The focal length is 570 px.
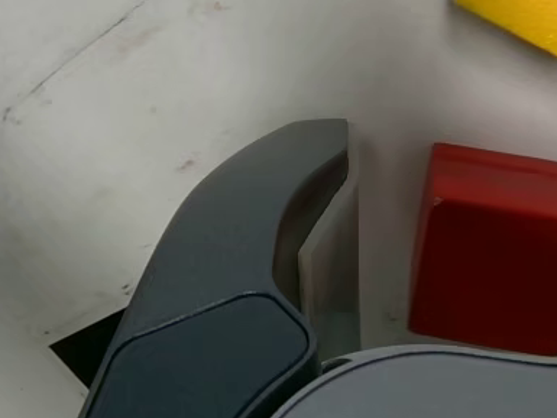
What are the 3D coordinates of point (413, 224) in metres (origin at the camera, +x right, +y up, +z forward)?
(0.042, -0.005, 0.174)

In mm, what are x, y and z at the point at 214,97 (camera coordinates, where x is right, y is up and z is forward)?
(-19, 34, 172)

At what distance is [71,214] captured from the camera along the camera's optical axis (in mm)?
207

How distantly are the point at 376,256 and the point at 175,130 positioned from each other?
0.07 meters

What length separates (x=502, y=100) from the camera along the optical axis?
15.0 cm

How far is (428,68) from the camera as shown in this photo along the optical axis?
0.15m

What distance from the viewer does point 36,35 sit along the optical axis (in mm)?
178

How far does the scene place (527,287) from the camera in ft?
0.40

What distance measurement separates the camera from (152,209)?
0.645 ft

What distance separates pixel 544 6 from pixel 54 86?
0.478 ft

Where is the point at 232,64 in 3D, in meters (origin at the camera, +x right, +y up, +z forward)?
(-0.013, 0.042, 0.166)

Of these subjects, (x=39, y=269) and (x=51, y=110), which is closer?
(x=51, y=110)

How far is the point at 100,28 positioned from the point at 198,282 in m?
0.12

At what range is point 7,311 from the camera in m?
0.24

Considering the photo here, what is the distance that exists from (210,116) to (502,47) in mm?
87

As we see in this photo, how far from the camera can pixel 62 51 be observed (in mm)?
178

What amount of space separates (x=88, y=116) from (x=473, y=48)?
0.12 m

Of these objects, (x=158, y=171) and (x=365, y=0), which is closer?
(x=365, y=0)

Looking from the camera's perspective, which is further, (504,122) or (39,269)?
(39,269)

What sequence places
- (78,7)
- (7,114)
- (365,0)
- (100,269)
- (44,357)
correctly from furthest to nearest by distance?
(44,357) > (100,269) > (7,114) > (78,7) > (365,0)

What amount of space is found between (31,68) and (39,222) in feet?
0.19

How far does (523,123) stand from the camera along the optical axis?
152 mm

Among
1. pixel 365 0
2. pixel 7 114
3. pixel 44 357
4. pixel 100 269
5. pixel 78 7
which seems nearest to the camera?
pixel 365 0
